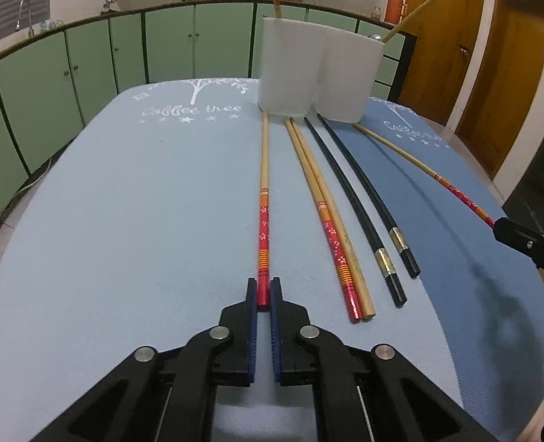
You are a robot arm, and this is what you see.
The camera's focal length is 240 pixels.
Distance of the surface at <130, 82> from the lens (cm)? 147.2
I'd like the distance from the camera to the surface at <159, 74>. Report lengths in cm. 165.6
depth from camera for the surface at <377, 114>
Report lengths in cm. 34.2
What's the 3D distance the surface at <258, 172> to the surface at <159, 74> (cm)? 213.1
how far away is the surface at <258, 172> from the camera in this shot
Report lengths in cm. 19.8
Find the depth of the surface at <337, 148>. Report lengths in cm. 24.4
